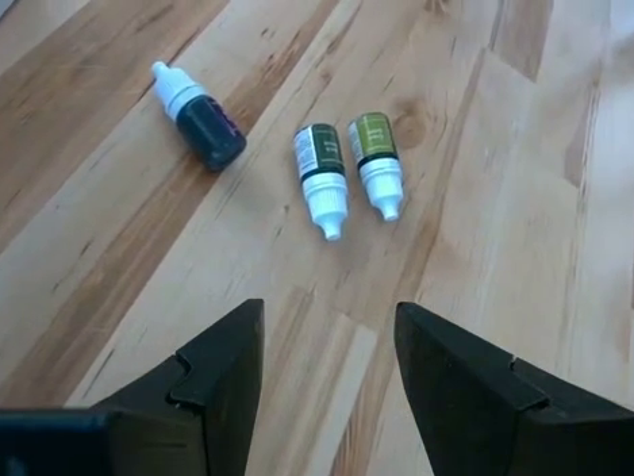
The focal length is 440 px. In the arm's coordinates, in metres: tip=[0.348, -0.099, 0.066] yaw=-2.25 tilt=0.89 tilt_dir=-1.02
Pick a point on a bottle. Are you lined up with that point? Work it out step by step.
Bottle: at (208, 130)
Where the gripper would land, going straight down: (262, 369)
Error right in the image ≈ -0.032 m
Error up in the image ≈ 0.086 m
Image right, in the arm's axes = (cos(yaw), sin(yaw)) = (cos(-2.25), sin(-2.25)) = (-0.628, -0.778)
Image up, in the arm's axes = (-sin(yaw), cos(yaw)) = (0.778, -0.628)
Move = error right · image right + error up · image up = -0.032 · (-0.628, -0.778) + 0.086 · (0.778, -0.628) = (0.087, -0.029) m
New position = tip + move = (0.348, -0.099) + (0.087, -0.029) = (0.435, -0.128) m
Length of the move = √(0.087² + (-0.029)²) = 0.092 m
Lined up (within 0.02 m)? 0.092 ≥ 0.02, so no
